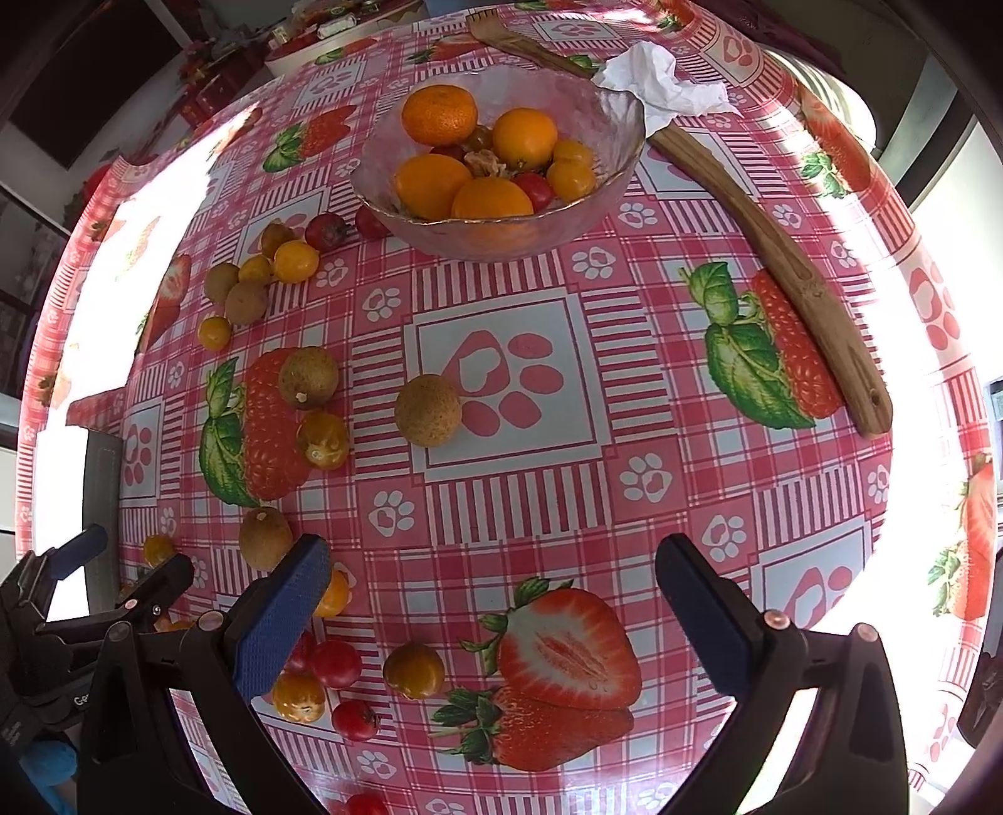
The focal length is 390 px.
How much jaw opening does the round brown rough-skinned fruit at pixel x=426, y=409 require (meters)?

0.023 m

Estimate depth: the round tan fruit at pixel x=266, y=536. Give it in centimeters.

13.1 cm

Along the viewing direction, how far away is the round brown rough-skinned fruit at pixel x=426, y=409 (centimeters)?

12.7 cm

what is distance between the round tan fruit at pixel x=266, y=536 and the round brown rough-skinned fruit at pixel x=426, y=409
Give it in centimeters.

8.4 cm

